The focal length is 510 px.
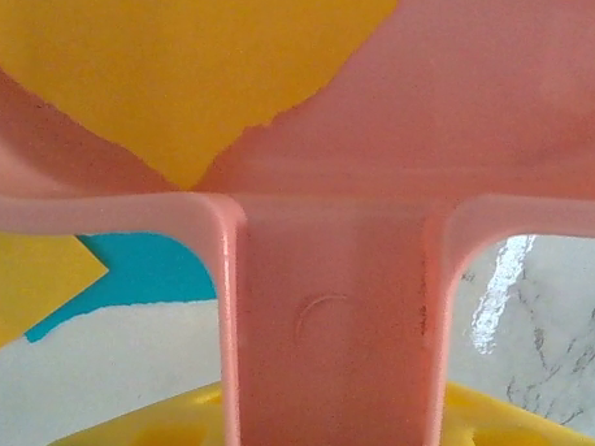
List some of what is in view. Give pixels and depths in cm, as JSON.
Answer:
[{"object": "pink dustpan", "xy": [542, 78], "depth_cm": 8.5}]

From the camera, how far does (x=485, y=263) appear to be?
116 mm

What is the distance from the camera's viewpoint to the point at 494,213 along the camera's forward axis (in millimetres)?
52

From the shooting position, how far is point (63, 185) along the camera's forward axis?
0.254 ft

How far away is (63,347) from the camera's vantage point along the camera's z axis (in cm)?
12.7

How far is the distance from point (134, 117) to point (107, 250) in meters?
0.037

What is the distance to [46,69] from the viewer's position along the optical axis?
0.303ft

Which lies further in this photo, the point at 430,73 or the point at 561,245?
the point at 561,245

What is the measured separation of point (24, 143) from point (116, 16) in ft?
0.089

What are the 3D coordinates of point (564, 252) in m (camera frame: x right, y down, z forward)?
(0.062, 0.007, 0.114)

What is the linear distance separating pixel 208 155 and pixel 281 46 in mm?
23

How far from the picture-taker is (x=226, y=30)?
9.1cm

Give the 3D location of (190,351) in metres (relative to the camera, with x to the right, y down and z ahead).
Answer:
(-0.026, 0.032, 0.127)

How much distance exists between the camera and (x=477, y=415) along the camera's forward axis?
2.72 inches

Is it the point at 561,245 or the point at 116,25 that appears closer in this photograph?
the point at 116,25

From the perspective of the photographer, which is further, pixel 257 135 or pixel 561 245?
pixel 561 245

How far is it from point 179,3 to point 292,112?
1.05 inches

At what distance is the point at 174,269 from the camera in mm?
119
